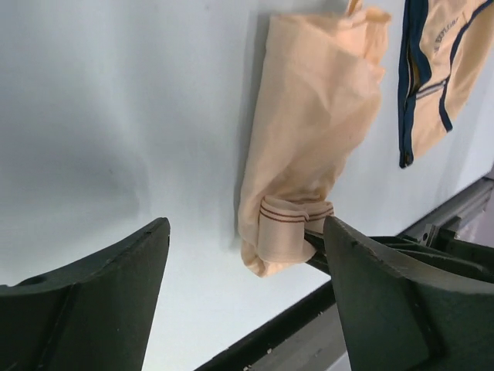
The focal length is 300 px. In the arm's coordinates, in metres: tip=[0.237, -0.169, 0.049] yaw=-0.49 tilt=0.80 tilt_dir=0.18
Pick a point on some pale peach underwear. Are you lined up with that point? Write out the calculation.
Pale peach underwear: pixel (309, 131)
Going straight down, the gripper lands at: (199, 193)
Gap right in the image ≈ 0.068 m
Gap up in the image ≈ 0.032 m
Image right, in the arm's axes = (cos(yaw), sin(yaw)) = (cos(-0.49), sin(-0.49)) = (0.882, -0.471)
Image up, in the arm's axes = (-sin(yaw), cos(yaw)) = (0.471, 0.882)
Move = gap right * image right + gap up * image up = 0.068 * (0.882, -0.471) + 0.032 * (0.471, 0.882) = (0.075, -0.004) m
Target = tip + move = (0.237, -0.169) + (0.075, -0.004) = (0.312, -0.173) m
Length of the move = sqrt(0.075^2 + (-0.004)^2) = 0.075 m
Lined up (within 0.02 m)? 0.075 >= 0.02, so no
